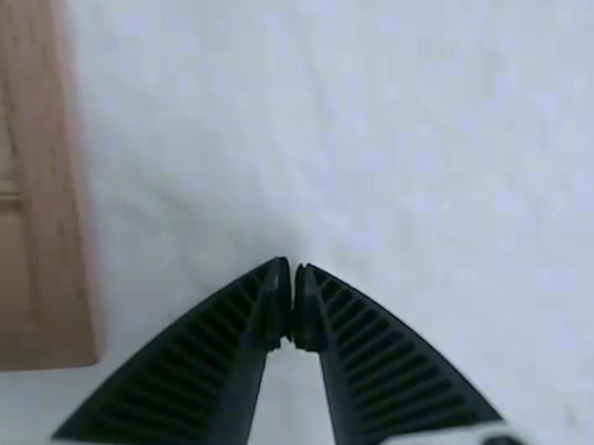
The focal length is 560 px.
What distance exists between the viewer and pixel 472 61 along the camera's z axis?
0.116m

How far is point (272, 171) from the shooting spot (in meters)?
0.120

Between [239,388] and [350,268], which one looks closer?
[239,388]

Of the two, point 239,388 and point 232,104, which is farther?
point 232,104

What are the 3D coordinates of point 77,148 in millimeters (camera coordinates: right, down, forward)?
(-45, -15, 117)

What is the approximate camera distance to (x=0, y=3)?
0.358ft

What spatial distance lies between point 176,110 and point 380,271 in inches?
2.23

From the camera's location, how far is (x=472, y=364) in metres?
0.133

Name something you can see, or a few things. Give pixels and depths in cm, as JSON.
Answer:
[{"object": "table", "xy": [417, 101], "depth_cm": 11.8}]

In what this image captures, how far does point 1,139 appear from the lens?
0.116 meters

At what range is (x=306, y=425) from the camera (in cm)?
13.7

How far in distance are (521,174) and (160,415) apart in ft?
0.292

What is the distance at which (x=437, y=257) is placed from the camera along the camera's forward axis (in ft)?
0.415

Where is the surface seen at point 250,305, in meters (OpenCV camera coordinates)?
(-0.009, 0.016, 0.108)

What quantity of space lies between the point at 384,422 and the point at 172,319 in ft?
0.201

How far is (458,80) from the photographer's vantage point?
11.7 centimetres

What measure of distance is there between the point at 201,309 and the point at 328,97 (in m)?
0.051
